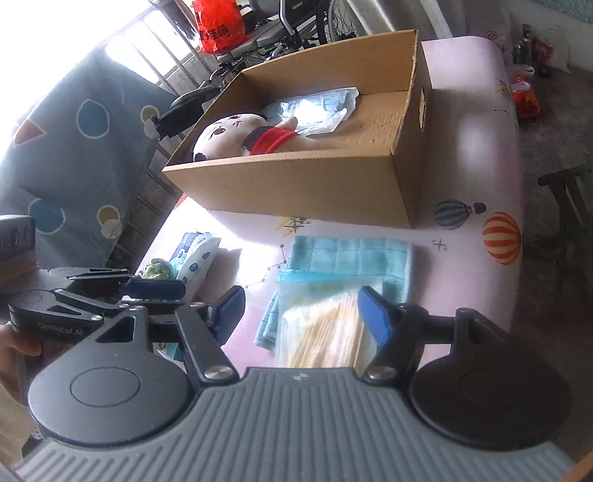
Measured from the camera, point <359, 243> is 33 centimetres away.
Along the camera's viewing axis, point <212, 107> is 52 centimetres out.
Along the camera's viewing axis, point <302, 154> is 28 centimetres out.
From where the picture was taken, point <453, 33> is about 79 centimetres away.
Seen from the camera, of point <289, 252> and point <308, 6> the further one is point <308, 6>.
The range from the camera to point <200, 255> is 41 centimetres.
The estimated distance from point <212, 107> to point <302, 154> is 36 centimetres.
